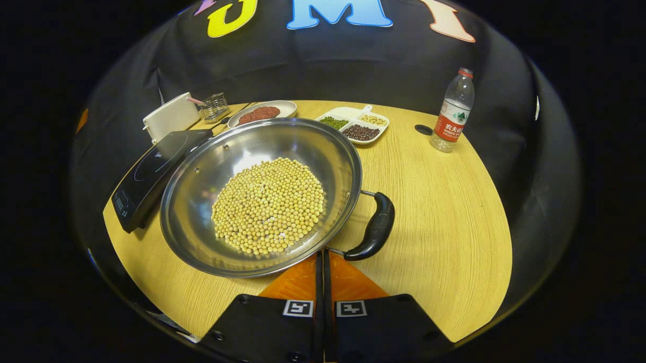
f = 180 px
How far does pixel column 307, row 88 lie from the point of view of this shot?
54.6 centimeters

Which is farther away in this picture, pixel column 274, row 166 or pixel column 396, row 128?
Pixel column 396, row 128

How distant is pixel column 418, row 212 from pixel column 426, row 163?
13.3 centimeters

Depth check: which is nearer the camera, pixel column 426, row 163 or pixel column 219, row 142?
Pixel column 219, row 142

